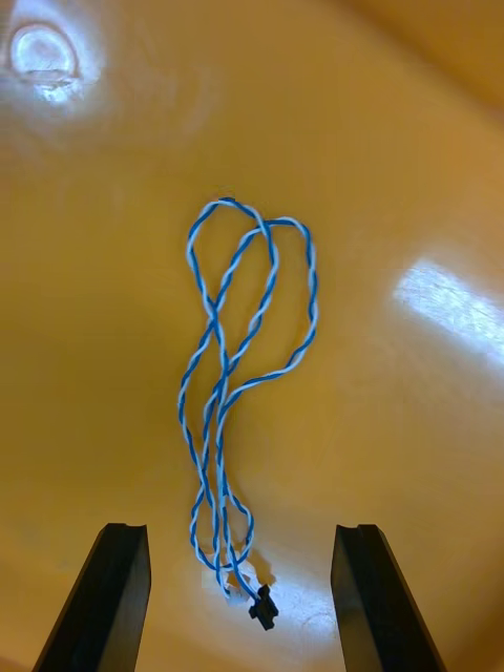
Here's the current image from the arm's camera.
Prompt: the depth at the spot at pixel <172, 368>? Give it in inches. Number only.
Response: 5.4

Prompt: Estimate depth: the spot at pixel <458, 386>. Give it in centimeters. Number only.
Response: 13.9

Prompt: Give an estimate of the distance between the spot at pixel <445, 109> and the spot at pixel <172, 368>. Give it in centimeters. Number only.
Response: 11.3

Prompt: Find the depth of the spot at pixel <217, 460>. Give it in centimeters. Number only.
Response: 14.3

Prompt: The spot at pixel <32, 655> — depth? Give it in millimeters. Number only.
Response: 172

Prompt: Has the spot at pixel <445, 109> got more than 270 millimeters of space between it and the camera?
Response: No.

